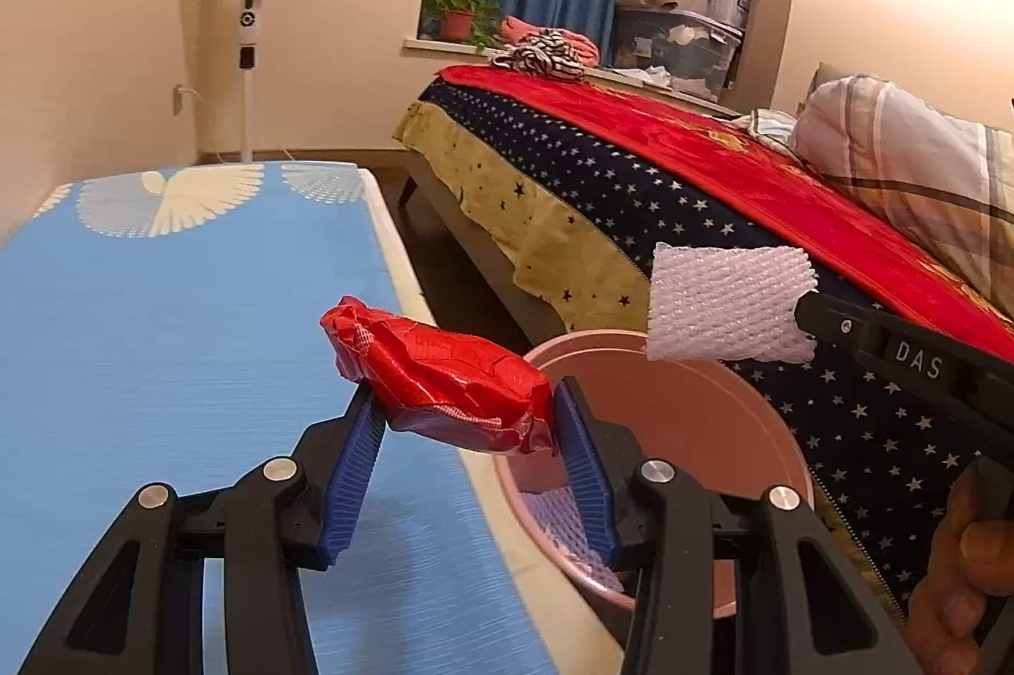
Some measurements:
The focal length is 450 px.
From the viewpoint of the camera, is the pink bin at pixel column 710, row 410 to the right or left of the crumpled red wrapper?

right

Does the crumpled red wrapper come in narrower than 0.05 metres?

yes

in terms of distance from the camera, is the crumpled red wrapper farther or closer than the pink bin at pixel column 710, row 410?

closer

